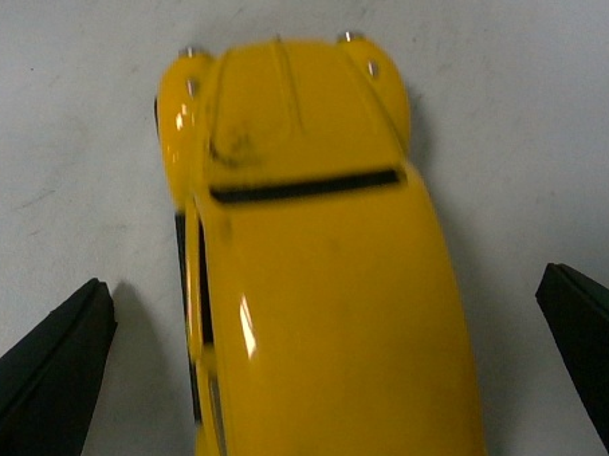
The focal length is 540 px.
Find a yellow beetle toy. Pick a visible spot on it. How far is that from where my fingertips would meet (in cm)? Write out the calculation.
Where the fingertips would meet: pixel (301, 287), depth ≈ 10.0 cm
Yellow beetle toy: pixel (314, 255), depth ≈ 8.0 cm
Ahead = object depth − fingertip depth = 8.0 − 10.0 = -2.0 cm
Right of the fingertips ≈ 0.0 cm
Down from the fingertips ≈ -0.9 cm
Distance = √(ahead² + right² + down²) = √((-2.0)² + 0.0² + (-0.9)²) = 2.2 cm
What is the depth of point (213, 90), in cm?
9.4
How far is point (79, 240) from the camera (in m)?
0.106
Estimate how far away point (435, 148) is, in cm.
12.0
